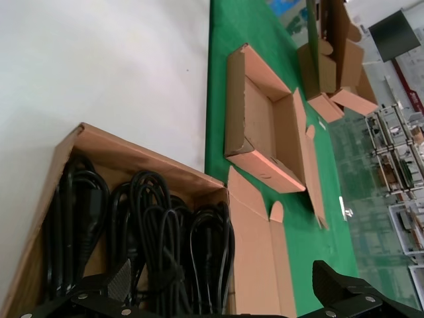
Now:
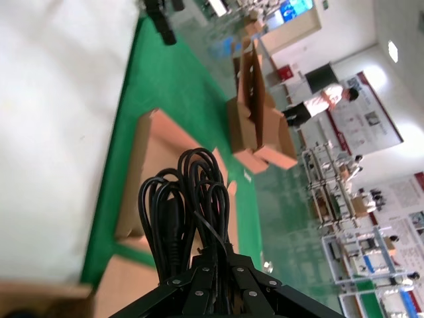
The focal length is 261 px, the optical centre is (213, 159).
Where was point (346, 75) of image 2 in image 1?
[421, 22]
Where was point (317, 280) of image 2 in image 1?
[382, 250]
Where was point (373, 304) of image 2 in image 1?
out of view
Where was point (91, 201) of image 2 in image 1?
[202, 124]
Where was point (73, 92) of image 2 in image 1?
[175, 28]
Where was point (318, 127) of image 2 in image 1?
[386, 86]
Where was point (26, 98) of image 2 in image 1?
[144, 30]
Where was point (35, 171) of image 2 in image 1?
[160, 92]
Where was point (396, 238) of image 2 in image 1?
out of view
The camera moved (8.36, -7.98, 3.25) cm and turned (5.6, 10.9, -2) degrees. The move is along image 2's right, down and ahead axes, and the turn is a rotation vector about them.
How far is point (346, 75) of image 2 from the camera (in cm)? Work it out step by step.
Match in image 1: (421, 22)
Lens distortion: small
Corrected for the turn = (421, 22) rotated by (-5.6, -10.9, 2) degrees = (347, 72)
Shift in y = 72 - 75 = -3 px, too small to triangulate
Estimated depth ≈ 567.6 cm
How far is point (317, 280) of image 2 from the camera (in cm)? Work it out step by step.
Match in image 1: (382, 250)
Lens distortion: small
Corrected for the turn = (382, 250) rotated by (-5.6, -10.9, 2) degrees = (320, 274)
Shift in y = 274 - 280 = -6 px, too small to triangulate
Estimated depth ≈ 370.3 cm
